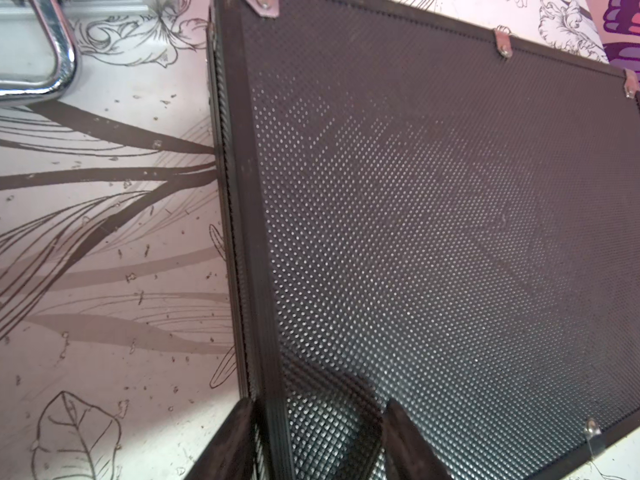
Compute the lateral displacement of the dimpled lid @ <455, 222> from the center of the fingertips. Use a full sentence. Measured sideways from the fingers, the position of the dimpled lid @ <455, 222> is 2 inches to the right.
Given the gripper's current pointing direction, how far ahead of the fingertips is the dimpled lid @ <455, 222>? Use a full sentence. The approach depth from the fingertips to the dimpled lid @ <455, 222> is about 2 inches.
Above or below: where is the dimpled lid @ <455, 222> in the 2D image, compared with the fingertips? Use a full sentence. The dimpled lid @ <455, 222> appears above the fingertips in the 2D image.
